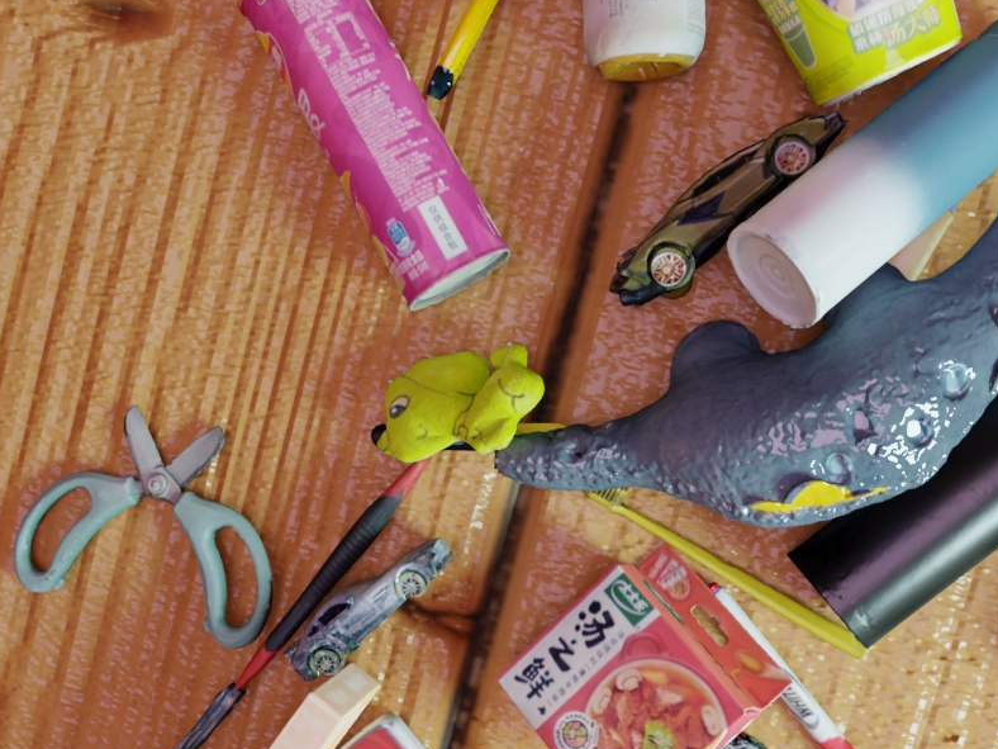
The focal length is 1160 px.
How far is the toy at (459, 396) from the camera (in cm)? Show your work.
Edges: (378, 426), (540, 401)
Physical span across the view ≈ 9.7 cm
Apparent span = sqrt((540 - 378)^2 + (426 - 401)^2) = 164 px
Depth = focal length * physical span / apparent span = 1160 * 9.7 / 164 = 68.6 cm
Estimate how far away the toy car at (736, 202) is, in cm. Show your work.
Edges: (812, 116), (624, 305)
Physical span across the view ≈ 15.0 cm
Apparent span = sqrt((812 - 624)^2 + (305 - 116)^2) = 267 px
Depth = focal length * physical span / apparent span = 1160 * 15.0 / 267 = 65.2 cm
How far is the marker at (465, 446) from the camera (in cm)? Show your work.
Edges: (370, 430), (562, 428)
Physical span across the view ≈ 11.7 cm
Apparent span = sqrt((562 - 370)^2 + (430 - 428)^2) = 192 px
Depth = focal length * physical span / apparent span = 1160 * 11.7 / 192 = 70.7 cm
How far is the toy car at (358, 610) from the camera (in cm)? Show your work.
Edges: (295, 671), (441, 539)
Physical span across the view ≈ 12.0 cm
Apparent span = sqrt((441 - 295)^2 + (671 - 539)^2) = 197 px
Depth = focal length * physical span / apparent span = 1160 * 12.0 / 197 = 70.7 cm
